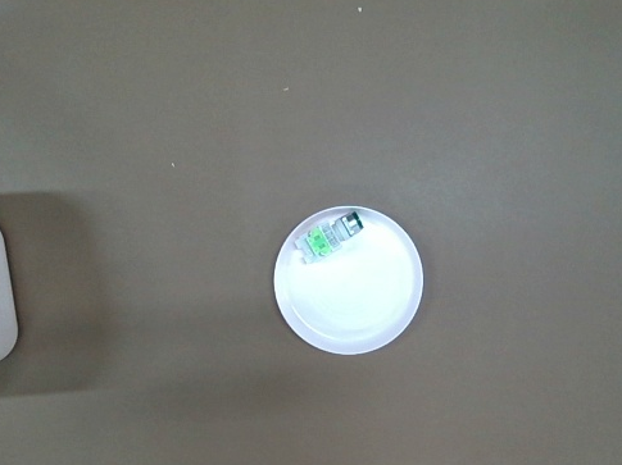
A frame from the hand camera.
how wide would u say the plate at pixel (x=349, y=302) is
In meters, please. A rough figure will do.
Close to 0.19 meters.
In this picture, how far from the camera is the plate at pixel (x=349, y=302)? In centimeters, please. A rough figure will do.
That's 63 centimeters.
